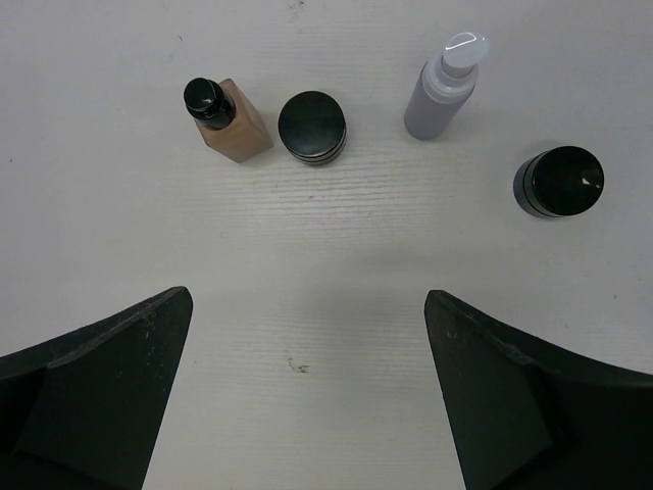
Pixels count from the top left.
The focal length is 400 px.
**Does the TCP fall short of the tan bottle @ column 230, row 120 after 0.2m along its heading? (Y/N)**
N

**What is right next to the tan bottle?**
A round container with a black lid is right next to the tan bottle.

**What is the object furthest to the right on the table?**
It is a round container with a shiny black lid.

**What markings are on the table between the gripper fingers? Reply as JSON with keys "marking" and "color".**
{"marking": "small scuff", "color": "dark"}

